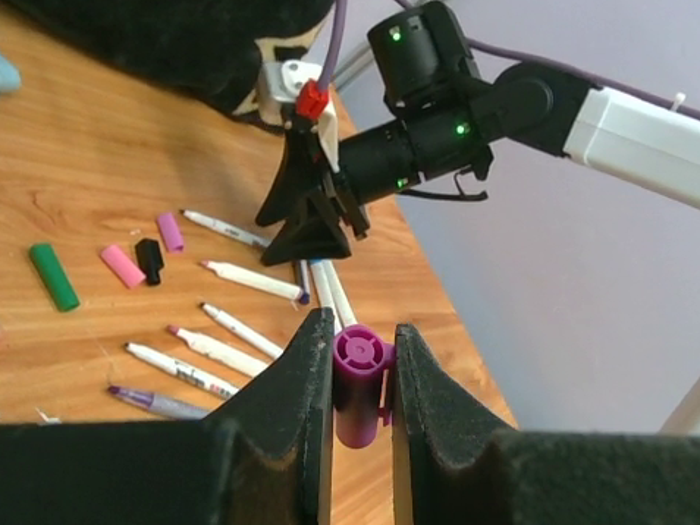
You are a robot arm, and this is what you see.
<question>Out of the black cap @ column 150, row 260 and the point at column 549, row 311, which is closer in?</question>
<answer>That's the black cap @ column 150, row 260.</answer>
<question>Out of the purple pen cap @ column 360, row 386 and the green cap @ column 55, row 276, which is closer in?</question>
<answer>That's the purple pen cap.</answer>
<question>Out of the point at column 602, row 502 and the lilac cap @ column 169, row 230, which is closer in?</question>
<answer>That's the point at column 602, row 502.</answer>
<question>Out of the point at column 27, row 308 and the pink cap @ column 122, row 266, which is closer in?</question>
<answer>That's the point at column 27, row 308.</answer>
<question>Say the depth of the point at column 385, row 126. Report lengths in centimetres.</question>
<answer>Close to 45.2 centimetres.</answer>
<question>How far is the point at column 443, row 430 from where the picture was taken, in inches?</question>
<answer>Around 3.1 inches.</answer>
